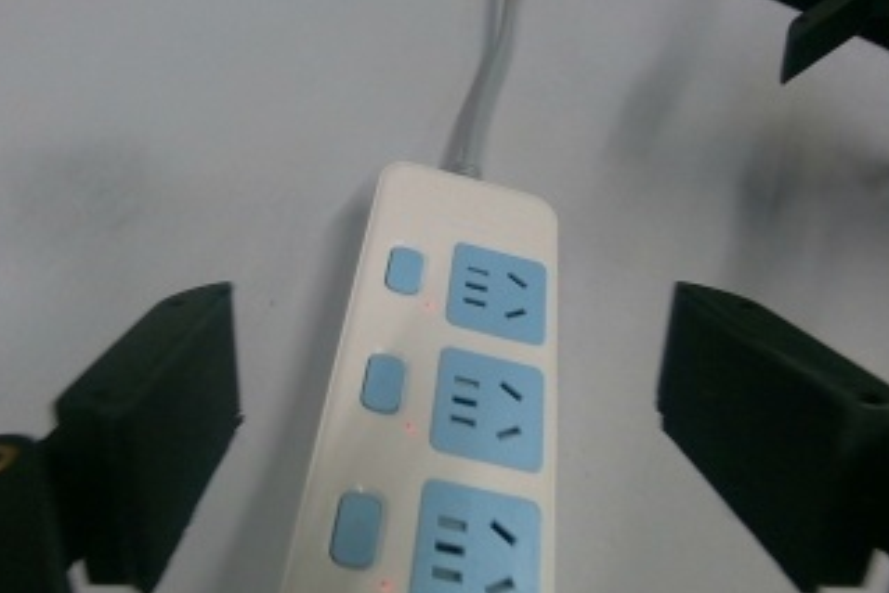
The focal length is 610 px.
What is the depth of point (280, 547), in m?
0.179
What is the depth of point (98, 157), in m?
0.239
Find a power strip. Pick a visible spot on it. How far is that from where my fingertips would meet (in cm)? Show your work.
Where the fingertips would meet: at (447, 321), depth ≈ 11.4 cm
Power strip: at (427, 519), depth ≈ 16.3 cm
Ahead = object depth − fingertip depth = 16.3 − 11.4 = 4.9 cm
Right of the fingertips ≈ -0.1 cm
Down from the fingertips ≈ 5.7 cm
Distance = √(ahead² + right² + down²) = √(4.9² + (-0.1)² + 5.7²) = 7.5 cm
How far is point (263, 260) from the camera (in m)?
0.229
